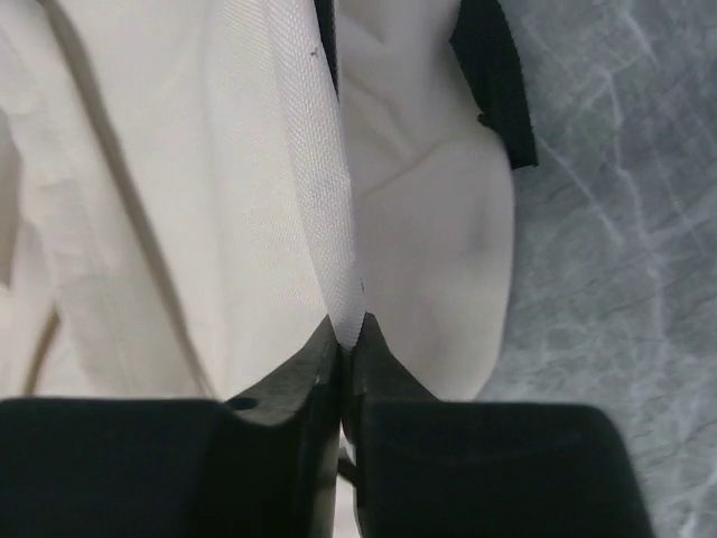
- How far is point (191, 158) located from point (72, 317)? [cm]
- 10.4 centimeters
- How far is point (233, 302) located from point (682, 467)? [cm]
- 22.4 centimeters
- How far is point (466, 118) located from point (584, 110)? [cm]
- 4.5 centimeters
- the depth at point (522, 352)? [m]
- 0.201 meters
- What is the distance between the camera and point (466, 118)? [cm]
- 17.7 centimeters
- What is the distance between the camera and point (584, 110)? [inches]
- 6.6 inches
